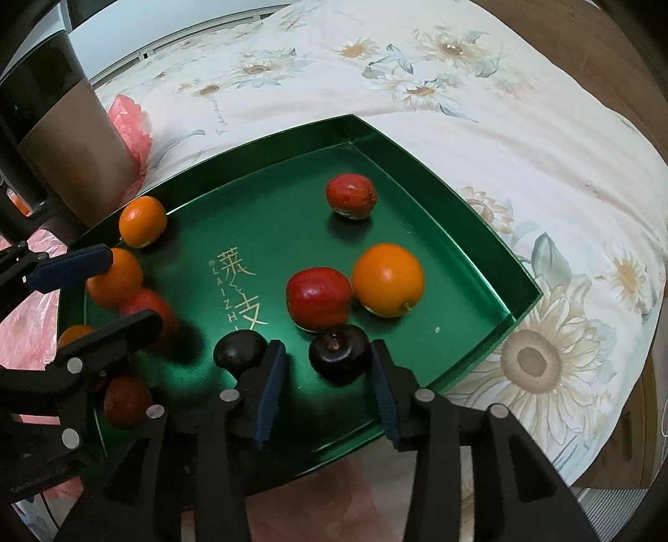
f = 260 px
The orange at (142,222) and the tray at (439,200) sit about 214 millimeters from each other.
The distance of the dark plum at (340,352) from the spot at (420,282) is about 51 millimeters.
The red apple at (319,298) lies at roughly 119 millimeters from the camera.
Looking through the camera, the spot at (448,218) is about 165 millimeters away.
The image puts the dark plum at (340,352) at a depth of 110 millimeters.
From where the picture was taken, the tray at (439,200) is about 165 millimeters away.
